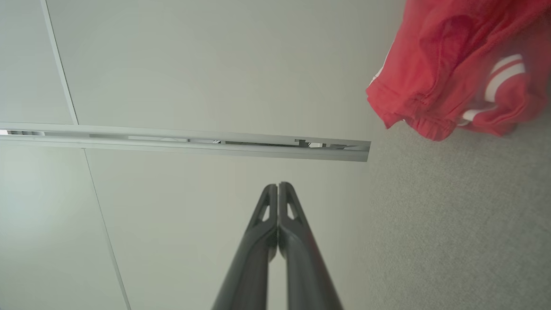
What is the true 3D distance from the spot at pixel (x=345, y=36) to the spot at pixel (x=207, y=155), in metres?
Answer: 0.547
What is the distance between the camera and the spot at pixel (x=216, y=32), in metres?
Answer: 0.642
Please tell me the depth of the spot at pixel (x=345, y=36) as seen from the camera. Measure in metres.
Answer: 0.621
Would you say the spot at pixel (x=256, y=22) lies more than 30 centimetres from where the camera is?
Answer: Yes
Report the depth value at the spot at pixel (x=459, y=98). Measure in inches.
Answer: 6.1
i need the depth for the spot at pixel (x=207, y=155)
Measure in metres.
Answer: 0.769
